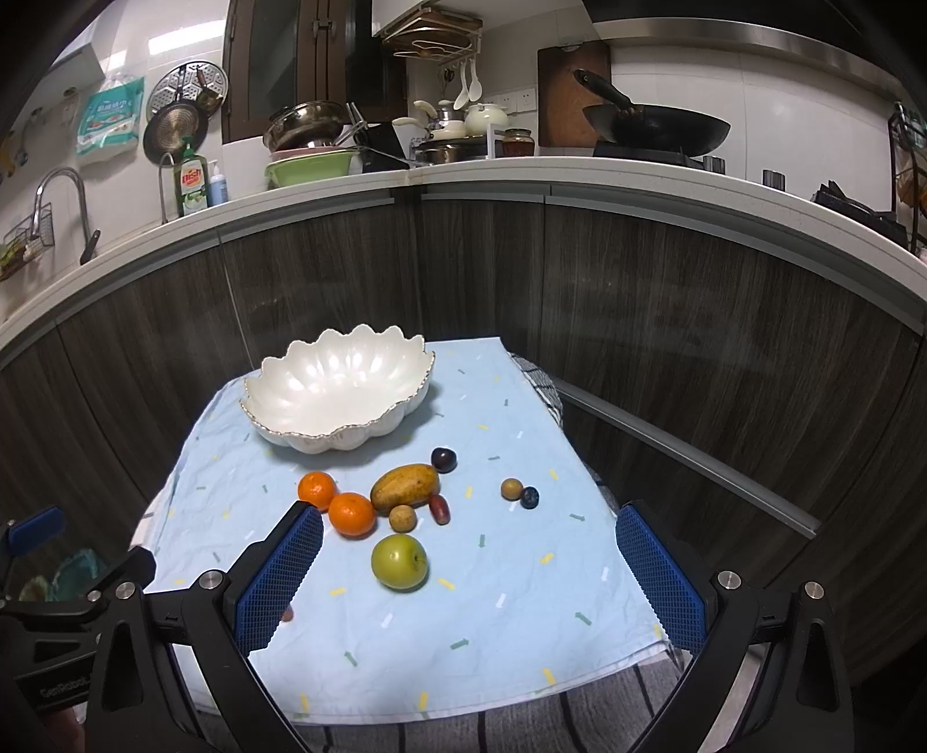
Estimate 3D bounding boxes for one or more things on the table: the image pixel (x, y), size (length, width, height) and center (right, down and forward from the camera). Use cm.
green apple: [399, 561], [4.3, 4.2, 3.9], [-5.3, 15.9, 26.7] cm

